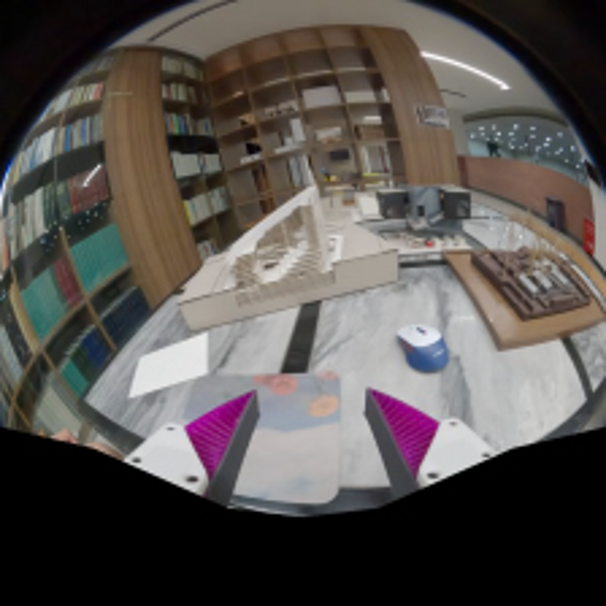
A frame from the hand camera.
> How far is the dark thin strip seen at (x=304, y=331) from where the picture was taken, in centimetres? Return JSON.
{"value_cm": 47.3}
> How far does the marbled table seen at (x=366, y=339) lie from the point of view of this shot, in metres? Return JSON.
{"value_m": 0.414}
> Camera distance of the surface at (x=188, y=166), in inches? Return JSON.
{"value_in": 74.0}
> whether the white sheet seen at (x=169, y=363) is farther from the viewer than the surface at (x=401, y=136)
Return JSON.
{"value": false}
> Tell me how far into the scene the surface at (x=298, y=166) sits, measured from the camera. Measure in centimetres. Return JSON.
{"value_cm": 533.2}
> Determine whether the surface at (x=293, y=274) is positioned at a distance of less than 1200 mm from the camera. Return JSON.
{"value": true}
